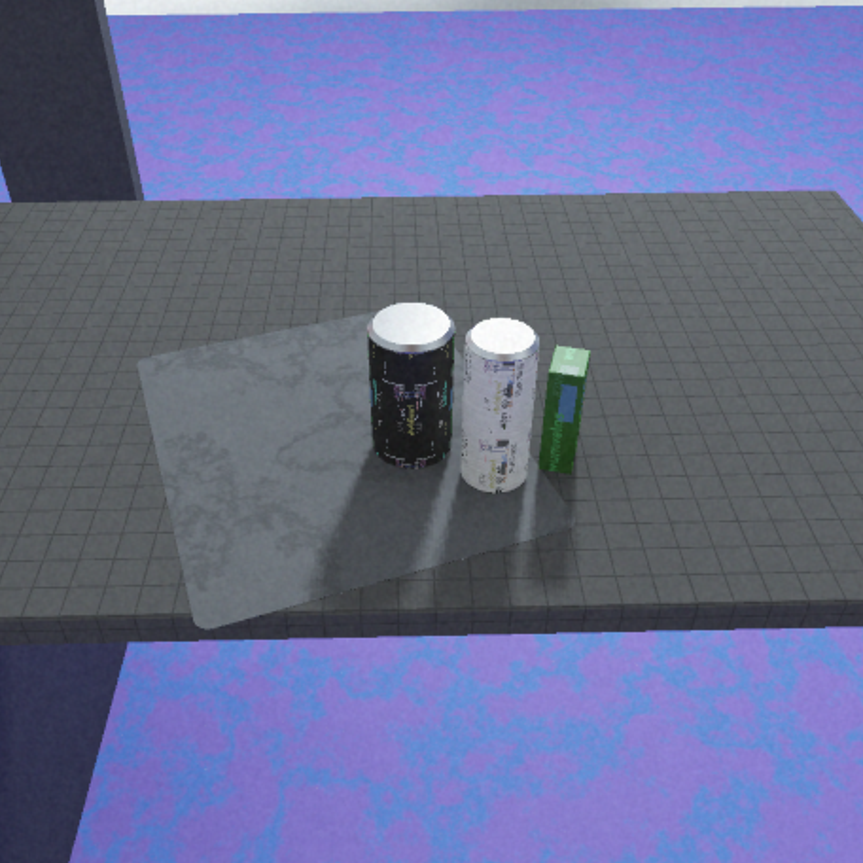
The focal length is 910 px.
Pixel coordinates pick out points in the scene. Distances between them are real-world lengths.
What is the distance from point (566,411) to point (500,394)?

7.2 cm

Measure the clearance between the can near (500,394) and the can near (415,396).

1.5 cm

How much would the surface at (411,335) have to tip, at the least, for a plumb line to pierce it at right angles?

1°

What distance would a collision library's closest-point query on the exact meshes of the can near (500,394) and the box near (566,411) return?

1.0 cm

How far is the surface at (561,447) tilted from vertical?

0°

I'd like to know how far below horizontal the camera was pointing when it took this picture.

40°

